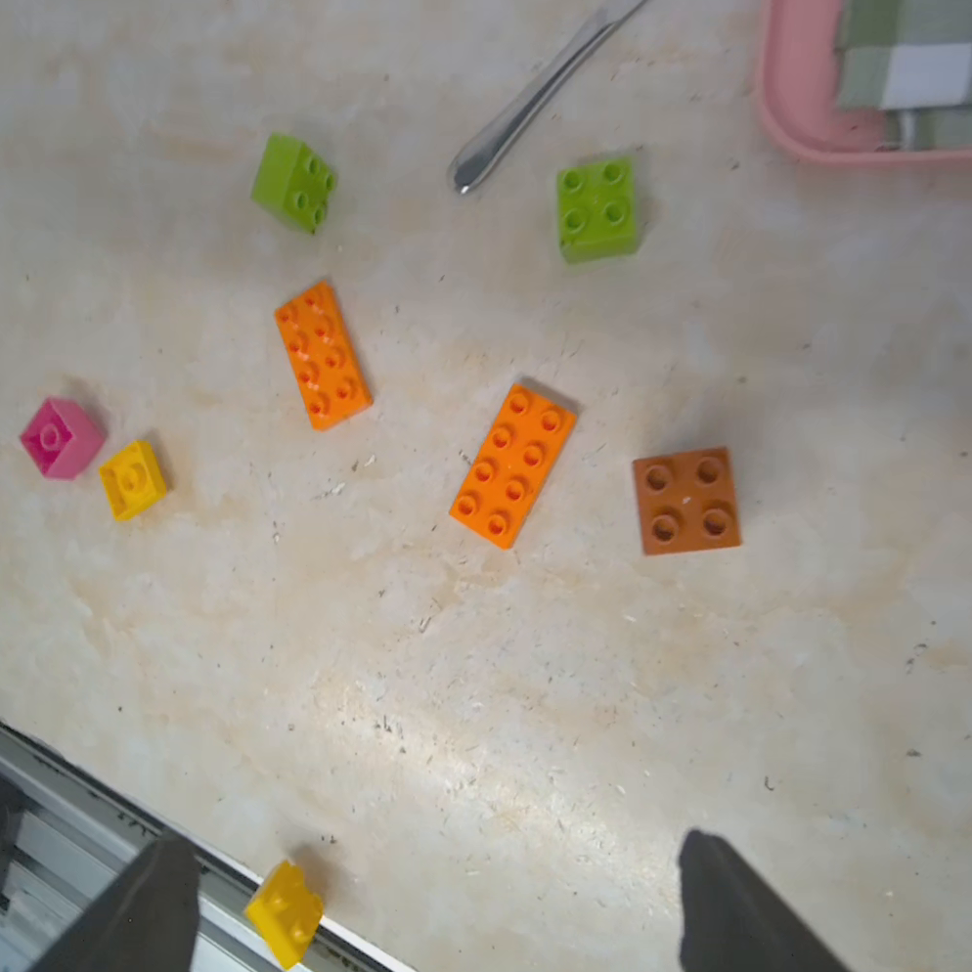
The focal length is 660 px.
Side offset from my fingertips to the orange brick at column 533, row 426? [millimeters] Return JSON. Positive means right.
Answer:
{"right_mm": 39}
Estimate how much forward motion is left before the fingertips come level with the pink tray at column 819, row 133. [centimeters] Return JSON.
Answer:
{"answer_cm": 22.9}
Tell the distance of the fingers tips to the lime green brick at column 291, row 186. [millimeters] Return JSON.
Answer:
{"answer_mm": 292}
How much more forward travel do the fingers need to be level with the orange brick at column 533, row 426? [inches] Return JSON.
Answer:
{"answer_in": 8.1}
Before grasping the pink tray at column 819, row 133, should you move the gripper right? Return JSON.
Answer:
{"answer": true}
